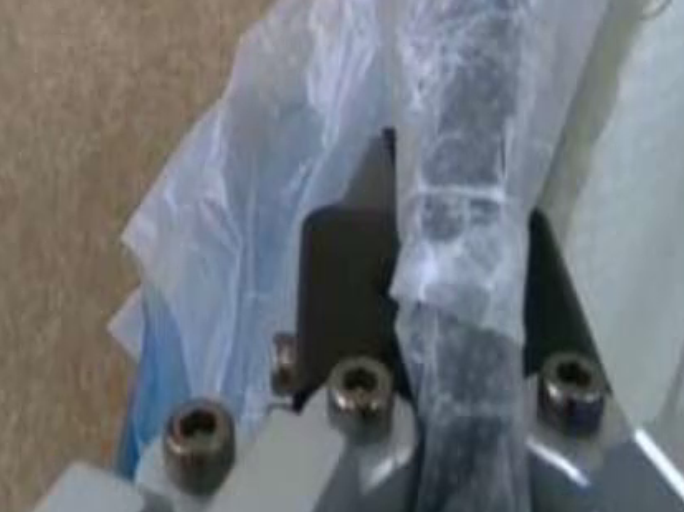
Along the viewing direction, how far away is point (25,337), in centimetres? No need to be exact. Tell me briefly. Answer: In camera coordinates, point (25,337) has a depth of 41 cm.
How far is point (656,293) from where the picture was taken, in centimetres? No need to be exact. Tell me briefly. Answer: The camera is separated from point (656,293) by 15 cm.
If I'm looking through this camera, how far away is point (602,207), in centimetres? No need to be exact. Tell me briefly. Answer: Point (602,207) lies at roughly 14 cm from the camera.
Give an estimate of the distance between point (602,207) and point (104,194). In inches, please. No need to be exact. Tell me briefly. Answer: Measured point to point, point (602,207) and point (104,194) are 14 in apart.
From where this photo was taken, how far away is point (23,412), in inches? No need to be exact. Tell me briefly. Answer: From the lens, point (23,412) is about 16 in away.
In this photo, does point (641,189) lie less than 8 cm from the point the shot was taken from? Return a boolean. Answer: false
